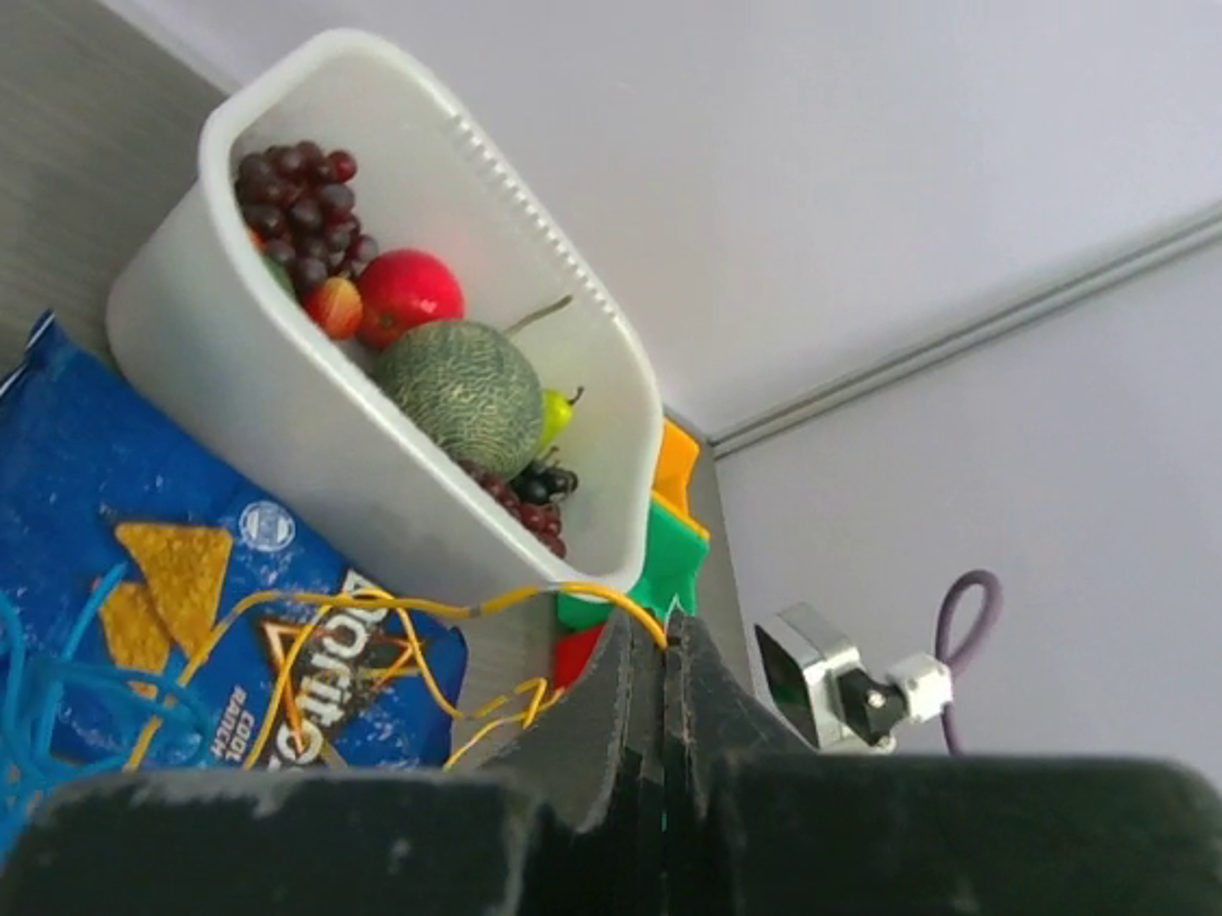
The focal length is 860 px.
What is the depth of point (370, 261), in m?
0.601
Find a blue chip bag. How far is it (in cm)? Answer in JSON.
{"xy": [124, 541], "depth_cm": 39.9}
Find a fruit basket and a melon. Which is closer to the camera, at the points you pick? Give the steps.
Fruit basket: at (211, 337), depth: about 40.3 cm
Melon: at (456, 378), depth: about 53.3 cm
Comparison: 40.3 < 53.3
Answer: fruit basket
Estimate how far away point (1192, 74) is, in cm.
74.4
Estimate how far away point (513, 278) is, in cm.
64.6
